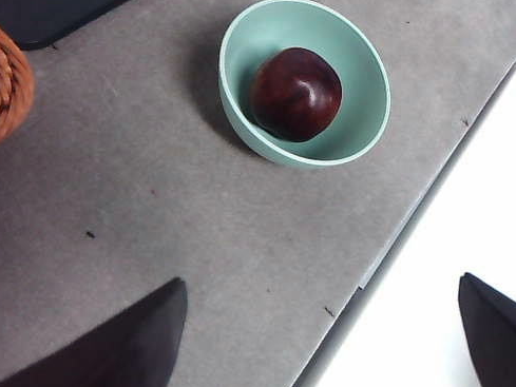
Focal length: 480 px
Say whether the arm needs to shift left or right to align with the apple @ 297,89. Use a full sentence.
To grasp the apple @ 297,89, the jaws have to slide left.

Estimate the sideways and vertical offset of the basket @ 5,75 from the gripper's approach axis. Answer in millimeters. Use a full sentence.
The alignment correction needed for the basket @ 5,75 in the tool frame is 153mm to the left and 35mm up.

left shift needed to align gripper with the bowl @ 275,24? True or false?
True.

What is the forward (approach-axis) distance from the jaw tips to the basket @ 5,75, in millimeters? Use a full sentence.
Counting only the direction the gripper points, the basket @ 5,75 is ahead of the jaw tips by 126mm.

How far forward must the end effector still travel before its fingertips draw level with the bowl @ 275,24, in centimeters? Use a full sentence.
Projected onto the approach axis, the distance from the fingertips to the bowl @ 275,24 comes to 24.9cm.

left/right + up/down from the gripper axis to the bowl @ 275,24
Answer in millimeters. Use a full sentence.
In the gripper frame, pointing the fingers straight at the bowl @ 275,24 calls for a shift of 35mm to the left and 51mm up.

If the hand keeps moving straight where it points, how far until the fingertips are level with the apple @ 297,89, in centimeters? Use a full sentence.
Along where the gripper points, the separation between its tips and the apple @ 297,89 is 19.9cm.

